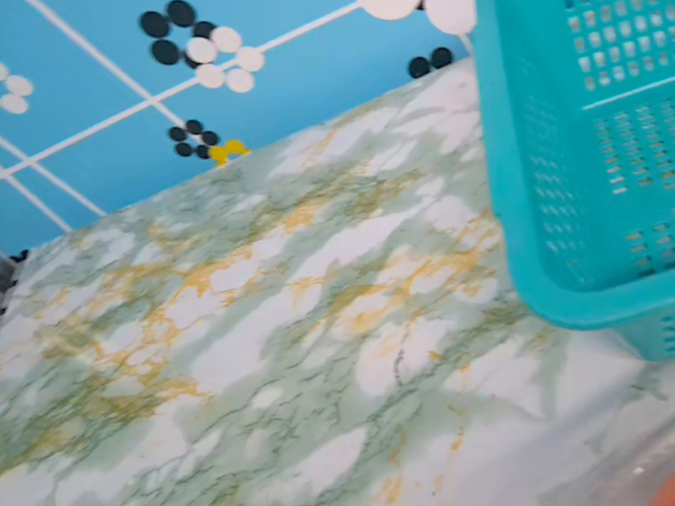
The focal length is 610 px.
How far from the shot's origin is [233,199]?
0.552 m

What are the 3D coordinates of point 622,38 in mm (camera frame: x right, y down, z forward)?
(190, -137, 376)

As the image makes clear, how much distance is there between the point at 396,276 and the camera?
40.7 centimetres

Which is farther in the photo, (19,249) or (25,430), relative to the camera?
(19,249)

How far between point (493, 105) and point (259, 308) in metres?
0.227

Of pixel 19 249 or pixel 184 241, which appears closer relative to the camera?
pixel 184 241

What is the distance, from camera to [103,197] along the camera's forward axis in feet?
2.079

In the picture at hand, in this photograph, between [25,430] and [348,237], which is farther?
[25,430]

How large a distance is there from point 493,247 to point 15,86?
394 mm

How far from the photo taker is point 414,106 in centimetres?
51.1

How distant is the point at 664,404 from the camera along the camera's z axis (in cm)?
26.8

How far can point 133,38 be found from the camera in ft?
1.757

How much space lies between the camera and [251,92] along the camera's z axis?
566 mm

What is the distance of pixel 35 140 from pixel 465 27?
361 millimetres

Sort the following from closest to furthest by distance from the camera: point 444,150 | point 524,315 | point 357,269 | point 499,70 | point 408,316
1. point 499,70
2. point 524,315
3. point 408,316
4. point 357,269
5. point 444,150

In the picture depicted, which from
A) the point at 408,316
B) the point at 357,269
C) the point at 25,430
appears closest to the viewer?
the point at 408,316

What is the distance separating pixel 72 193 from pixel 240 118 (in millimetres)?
160

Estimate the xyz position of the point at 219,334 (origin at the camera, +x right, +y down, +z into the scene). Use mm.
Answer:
(-72, 50, 460)

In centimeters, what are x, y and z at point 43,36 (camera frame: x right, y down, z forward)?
(-20.3, -15.1, 53.4)

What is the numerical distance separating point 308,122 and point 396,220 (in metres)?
0.184

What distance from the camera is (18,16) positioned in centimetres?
52.5

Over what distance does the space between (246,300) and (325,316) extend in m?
0.071

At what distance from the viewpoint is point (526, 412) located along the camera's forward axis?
1.003ft
